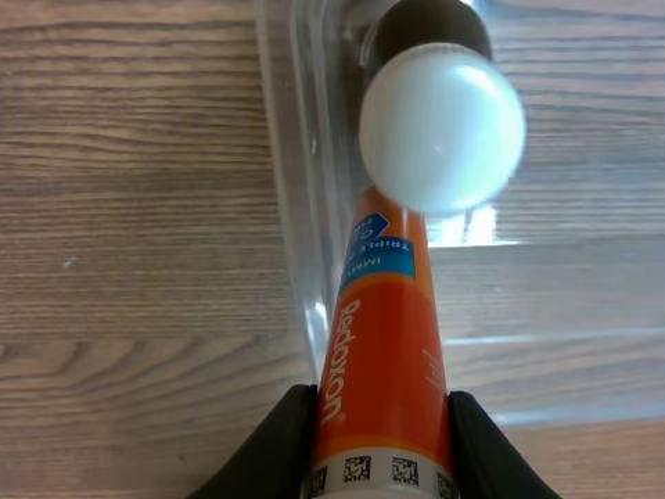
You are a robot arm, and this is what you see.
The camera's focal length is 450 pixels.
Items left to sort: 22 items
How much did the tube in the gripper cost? I can't tell what the tube cost from this photo.
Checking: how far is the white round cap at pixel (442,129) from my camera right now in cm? 7.5 cm
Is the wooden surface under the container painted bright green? No, the wooden surface is brown with a visible grain.
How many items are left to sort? There are 22 items left to sort.
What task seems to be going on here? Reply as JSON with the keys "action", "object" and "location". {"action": "picking up or placing", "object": "orange Redoxon tube", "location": "clear plastic container"}
